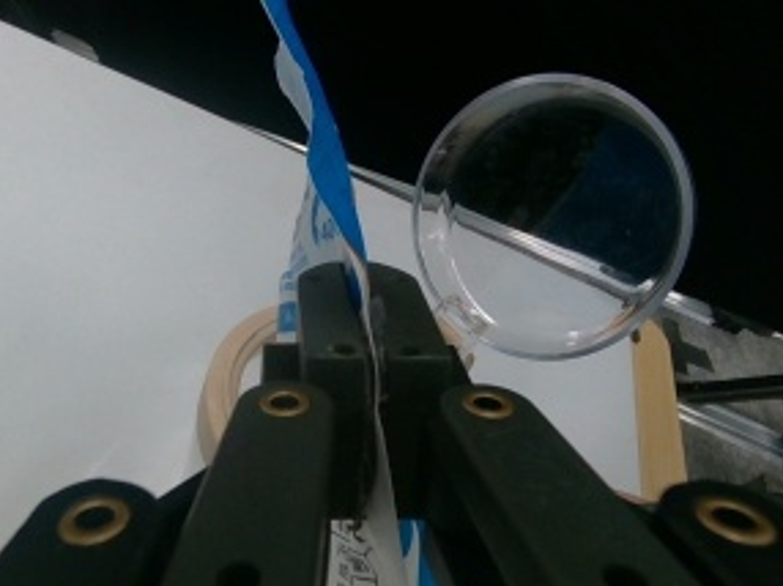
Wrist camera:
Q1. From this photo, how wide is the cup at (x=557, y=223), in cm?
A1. 7.7 centimeters.

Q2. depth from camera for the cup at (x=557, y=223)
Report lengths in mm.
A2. 179 millimeters.

